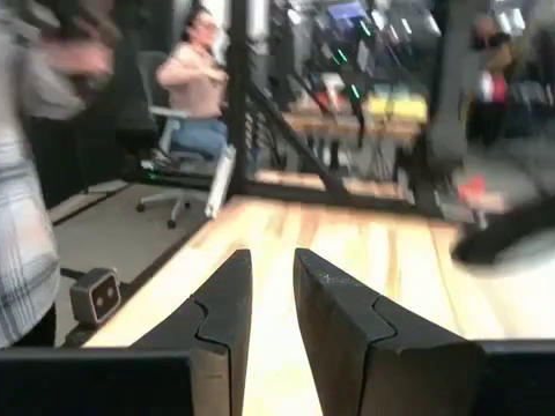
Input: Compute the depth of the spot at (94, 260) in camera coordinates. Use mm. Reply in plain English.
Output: The distance from the camera to the spot at (94, 260) is 2087 mm.
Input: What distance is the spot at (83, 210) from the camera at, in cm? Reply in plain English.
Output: In camera coordinates, the spot at (83, 210) has a depth of 272.1 cm.
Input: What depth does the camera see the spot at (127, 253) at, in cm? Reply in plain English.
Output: The spot at (127, 253) lies at roughly 218.1 cm from the camera.
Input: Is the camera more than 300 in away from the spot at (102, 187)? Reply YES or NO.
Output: NO.
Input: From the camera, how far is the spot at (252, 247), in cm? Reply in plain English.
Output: The camera is separated from the spot at (252, 247) by 59.0 cm.
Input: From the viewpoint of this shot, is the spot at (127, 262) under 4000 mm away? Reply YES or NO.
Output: YES.
